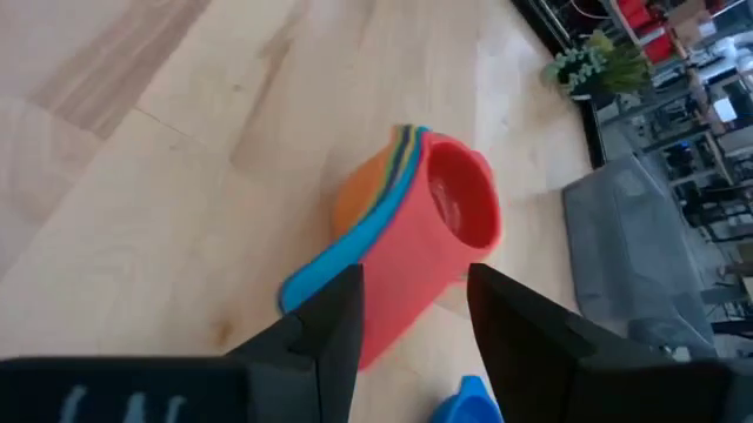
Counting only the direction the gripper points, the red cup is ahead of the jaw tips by five centimetres.
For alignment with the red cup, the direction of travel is right.
